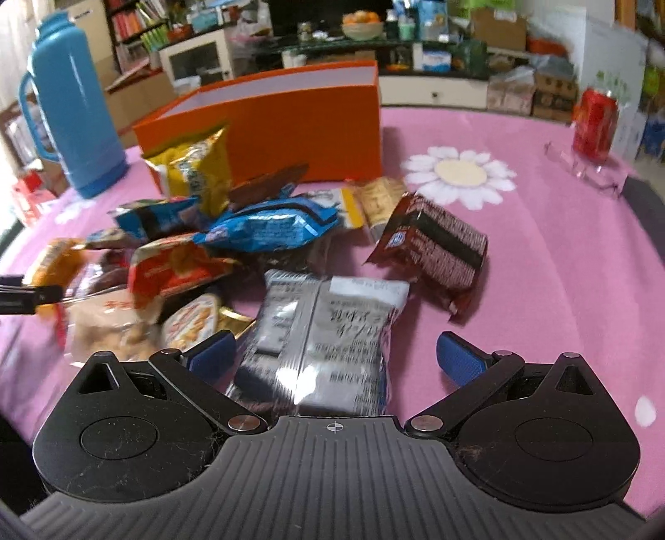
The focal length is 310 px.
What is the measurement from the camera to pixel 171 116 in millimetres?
273

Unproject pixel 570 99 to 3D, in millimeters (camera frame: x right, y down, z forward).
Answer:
(1260, -883, 1164)

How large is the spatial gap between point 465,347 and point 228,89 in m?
0.472

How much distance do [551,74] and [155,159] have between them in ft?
5.821

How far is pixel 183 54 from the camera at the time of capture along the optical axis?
1399 mm

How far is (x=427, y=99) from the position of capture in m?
1.382

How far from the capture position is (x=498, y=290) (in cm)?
19.7

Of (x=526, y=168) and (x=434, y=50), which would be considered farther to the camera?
(x=434, y=50)

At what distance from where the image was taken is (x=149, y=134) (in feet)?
0.945

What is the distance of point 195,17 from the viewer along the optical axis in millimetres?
1230

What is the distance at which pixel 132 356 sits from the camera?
0.508 feet

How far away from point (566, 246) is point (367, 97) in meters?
0.223

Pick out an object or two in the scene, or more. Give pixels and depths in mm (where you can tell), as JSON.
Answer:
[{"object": "red can", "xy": [594, 123]}, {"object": "silver foil packet", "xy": [328, 333], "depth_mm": 134}, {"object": "dark brown wafer pack", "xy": [437, 249], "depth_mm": 180}, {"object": "open orange box", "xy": [291, 121], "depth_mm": 274}, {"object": "dark case", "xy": [643, 195]}]

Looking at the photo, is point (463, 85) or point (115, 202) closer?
point (115, 202)

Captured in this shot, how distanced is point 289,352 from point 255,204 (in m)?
0.136

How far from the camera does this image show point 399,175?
0.321 m

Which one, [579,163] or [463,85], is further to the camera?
[463,85]

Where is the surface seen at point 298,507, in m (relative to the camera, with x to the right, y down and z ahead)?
(-0.006, 0.038, 0.037)
